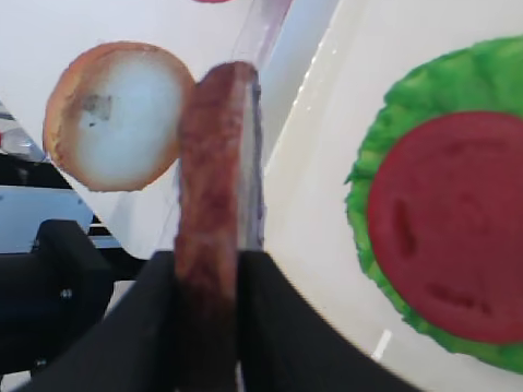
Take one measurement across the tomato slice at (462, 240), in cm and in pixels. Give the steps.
Physical size ~ 8.0 cm
Opposite edges: (462, 113), (462, 336)
Size in pixels = 336 - 113 = 223 px
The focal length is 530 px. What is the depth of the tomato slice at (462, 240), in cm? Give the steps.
Depth = focal length * physical size / size in pixels = 530 * 8.0 / 223 = 19.0 cm
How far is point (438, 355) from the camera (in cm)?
22.8
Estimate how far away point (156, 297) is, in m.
0.10
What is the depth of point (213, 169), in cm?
10.0
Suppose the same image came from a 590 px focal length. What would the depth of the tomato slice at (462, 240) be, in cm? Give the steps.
Depth = focal length * physical size / size in pixels = 590 * 8.0 / 223 = 21.2 cm
